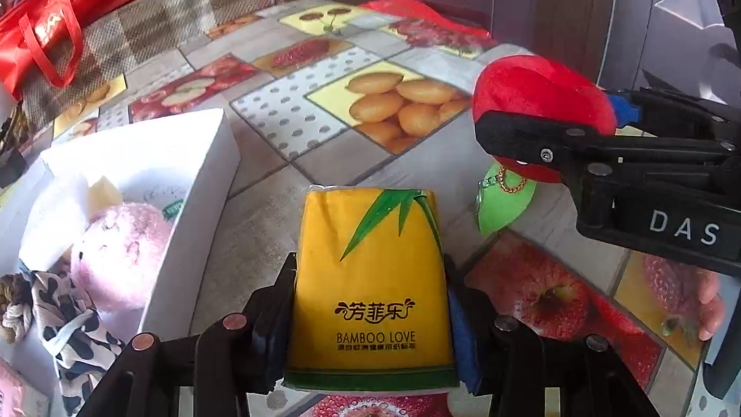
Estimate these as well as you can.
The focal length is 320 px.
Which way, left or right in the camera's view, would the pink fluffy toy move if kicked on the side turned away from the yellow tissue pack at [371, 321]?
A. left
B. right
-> B
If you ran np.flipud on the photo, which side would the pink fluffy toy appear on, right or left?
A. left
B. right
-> A
